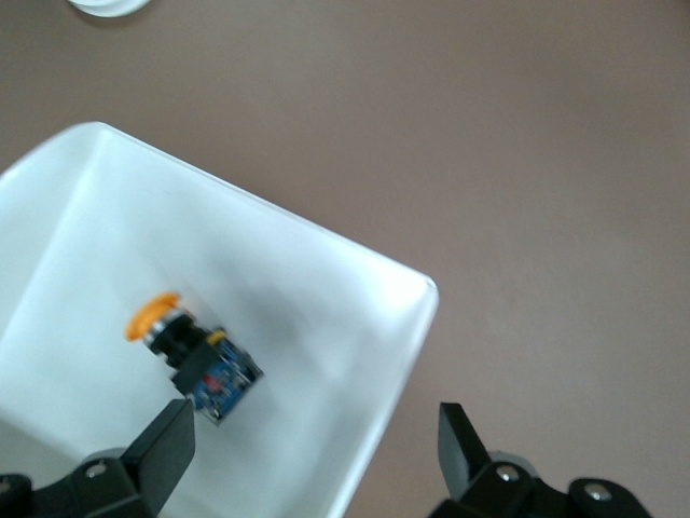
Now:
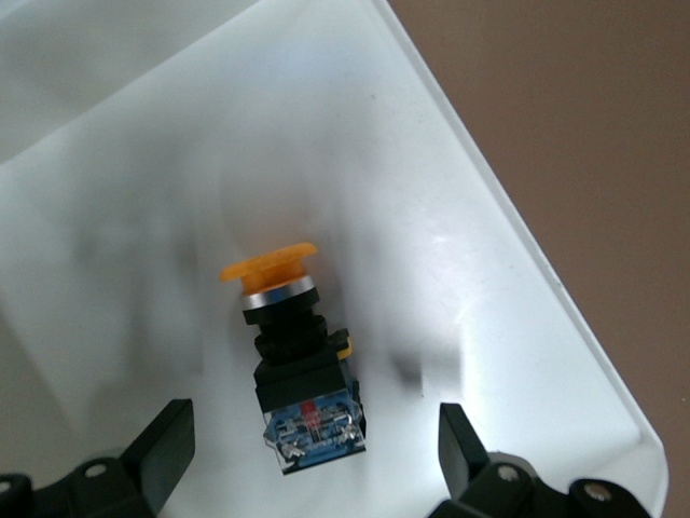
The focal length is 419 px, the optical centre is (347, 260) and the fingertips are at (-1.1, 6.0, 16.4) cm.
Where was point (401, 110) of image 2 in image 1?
[187, 191]
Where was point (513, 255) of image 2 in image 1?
[282, 224]
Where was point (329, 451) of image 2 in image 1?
[234, 398]
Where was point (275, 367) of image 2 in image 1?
[179, 368]
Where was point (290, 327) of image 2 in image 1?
[177, 342]
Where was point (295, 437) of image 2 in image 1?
[211, 401]
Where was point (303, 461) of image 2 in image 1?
[222, 412]
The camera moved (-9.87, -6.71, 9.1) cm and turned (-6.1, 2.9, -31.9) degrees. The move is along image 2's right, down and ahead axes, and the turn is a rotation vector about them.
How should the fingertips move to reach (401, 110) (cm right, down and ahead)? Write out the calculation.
Same point in image 1: (187, 191)
Lens distortion: small
With the camera's turn undone = (187, 191) rotated by (6.1, -2.9, 31.9) degrees = (234, 60)
Shift in x = 234 − 401 = -167 px
Pixels from centre = 234 − 347 = -113 px
Depth = (focal length × move right − pixels from centre × move ahead) / shift = (419 × (-9.87) − (-113) × 9.1) / (-167) = (-4135.53 − (-1028.3)) / (-167) = -3107.23 / (-167) = 18.6 cm
Right of the camera = (x − centre x) × depth / focal length = (401 − 347) × 18.6 / 419 = 2.4 cm
Down from the camera = (y − centre y) × depth / focal length = (110 − 260) × 18.6 / 419 = -6.7 cm
Offset = (right, down, depth) − fingertips = (2.4, -6.7, 18.6) − (-1.1, 6.0, 16.4) = (3.5, -12.7, 2.2) cm
Between the fingers? no
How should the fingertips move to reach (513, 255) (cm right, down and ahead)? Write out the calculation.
Same point in image 1: (282, 224)
Lens distortion: small
With the camera's turn undone = (282, 224) rotated by (6.1, -2.9, 31.9) degrees = (302, 145)
Shift in x = 302 − 513 = -211 px
Pixels from centre = 302 − 347 = -45 px
Depth = (focal length × move right − pixels from centre × move ahead) / shift = (419 × (-9.87) − (-45) × 9.1) / (-211) = (-4135.53 − (-409.5)) / (-211) = -3726.03 / (-211) = 17.7 cm
Right of the camera = (x − centre x) × depth / focal length = (513 − 347) × 17.7 / 419 = 7.0 cm
Down from the camera = (y − centre y) × depth / focal length = (255 − 260) × 17.7 / 419 = -0.2 cm
Offset = (right, down, depth) − fingertips = (7.0, -0.2, 17.7) − (-1.1, 6.0, 16.4) = (8.1, -6.2, 1.3) cm
Between the fingers? no
